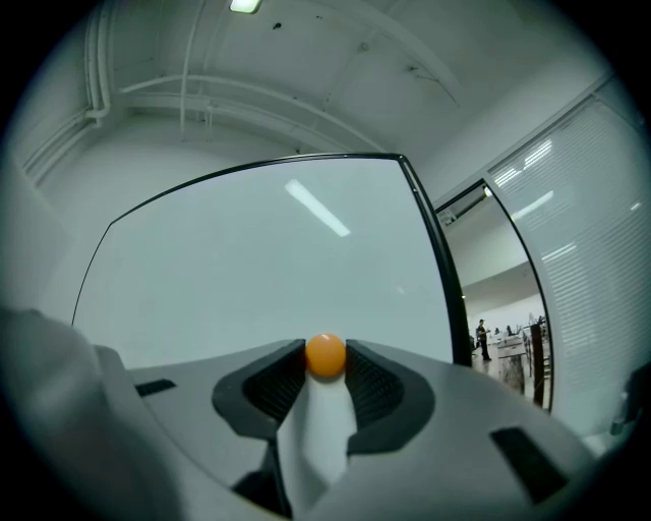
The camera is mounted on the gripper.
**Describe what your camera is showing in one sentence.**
A gripper with dark ridged fingers has a round orange object at its tips in front of a large whiteboard, with a doorway to the right opening onto another room where a person is standing.

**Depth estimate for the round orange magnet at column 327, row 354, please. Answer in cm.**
About 10.6 centimeters

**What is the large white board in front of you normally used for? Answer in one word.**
Writing

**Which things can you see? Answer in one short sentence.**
I can see a round orange object, dark gripper fingers, a whiteboard, a doorway, a person, ceiling pipes and lights.

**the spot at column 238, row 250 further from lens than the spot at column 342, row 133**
No

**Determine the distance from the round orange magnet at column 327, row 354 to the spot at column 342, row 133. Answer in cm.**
About 218.1 centimeters

